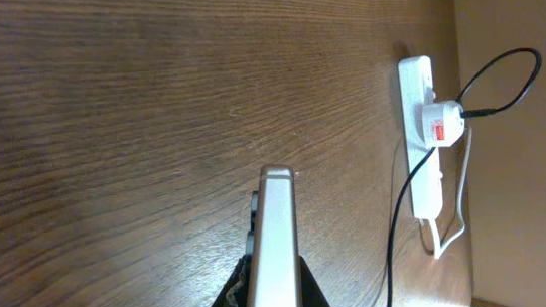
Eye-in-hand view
Out of the spot at pixel column 441, row 263 and the spot at pixel column 492, row 38, the one further from the camera is the spot at pixel column 492, row 38.
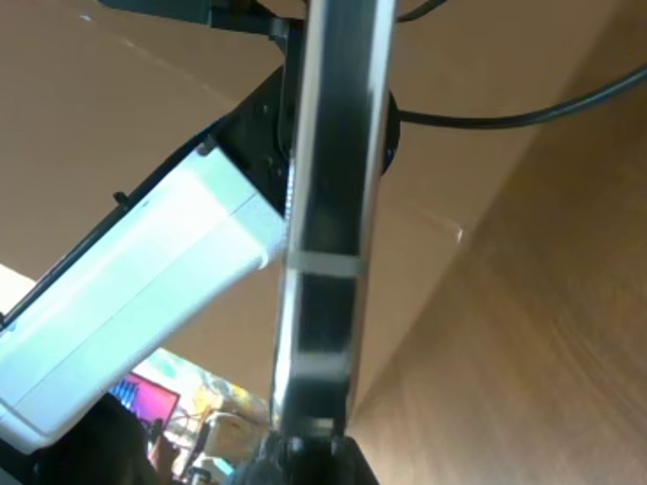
Out of the spot at pixel column 589, row 431 and the spot at pixel column 492, row 351, the one further from the camera is the spot at pixel column 492, row 351.
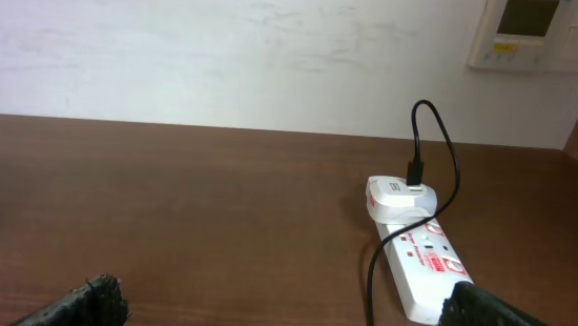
Out of the spot at pixel column 551, row 16 and the spot at pixel column 73, row 251, the one further from the camera is the spot at pixel column 551, row 16.
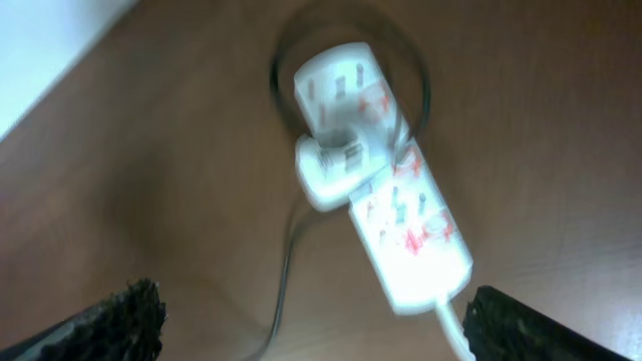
Out of the spot at pixel column 581, row 31 and the spot at pixel column 344, row 33, the one further from the camera is the spot at pixel column 344, row 33.
